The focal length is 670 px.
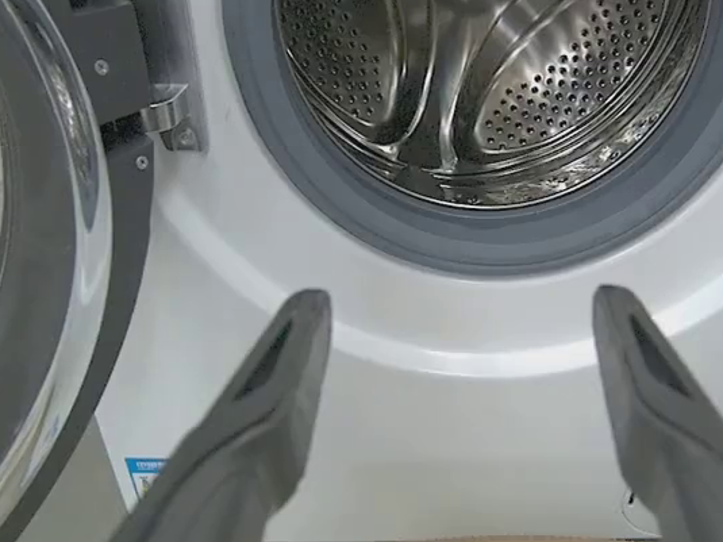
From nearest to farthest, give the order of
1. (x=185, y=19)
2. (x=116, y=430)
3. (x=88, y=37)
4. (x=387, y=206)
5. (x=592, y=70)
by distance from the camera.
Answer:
(x=88, y=37)
(x=185, y=19)
(x=387, y=206)
(x=116, y=430)
(x=592, y=70)

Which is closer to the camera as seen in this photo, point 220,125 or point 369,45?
point 220,125

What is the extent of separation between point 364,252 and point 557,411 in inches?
7.87

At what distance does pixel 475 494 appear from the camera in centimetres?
56.2

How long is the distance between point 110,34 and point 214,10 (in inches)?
2.65

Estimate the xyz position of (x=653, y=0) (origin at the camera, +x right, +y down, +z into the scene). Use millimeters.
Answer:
(313, -295, 674)

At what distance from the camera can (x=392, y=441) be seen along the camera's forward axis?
535 millimetres

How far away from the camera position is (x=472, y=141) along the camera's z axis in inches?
31.93

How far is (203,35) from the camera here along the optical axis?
0.404 m

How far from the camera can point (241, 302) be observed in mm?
476

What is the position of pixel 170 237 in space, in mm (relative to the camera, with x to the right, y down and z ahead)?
(-123, -21, 455)

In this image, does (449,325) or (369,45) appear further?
(369,45)

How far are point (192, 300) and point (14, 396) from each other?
0.610 feet

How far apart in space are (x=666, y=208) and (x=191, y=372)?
0.363 meters

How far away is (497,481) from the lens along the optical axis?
0.553m

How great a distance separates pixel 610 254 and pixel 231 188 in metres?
0.264

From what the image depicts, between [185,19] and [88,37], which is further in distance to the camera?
[185,19]

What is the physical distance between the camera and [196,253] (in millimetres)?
461

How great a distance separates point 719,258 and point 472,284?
180 millimetres

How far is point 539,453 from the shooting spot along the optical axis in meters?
0.530

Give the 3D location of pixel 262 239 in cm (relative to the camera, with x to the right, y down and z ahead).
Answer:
(-6.8, -2.0, 47.0)

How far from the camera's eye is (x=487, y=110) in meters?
0.790

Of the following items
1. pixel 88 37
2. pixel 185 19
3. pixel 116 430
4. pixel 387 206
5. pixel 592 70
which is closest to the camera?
pixel 88 37
